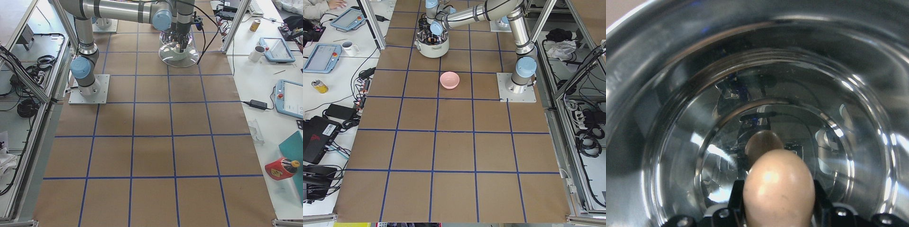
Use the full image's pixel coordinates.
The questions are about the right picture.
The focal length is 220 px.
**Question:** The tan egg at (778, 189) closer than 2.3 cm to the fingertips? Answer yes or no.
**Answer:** No

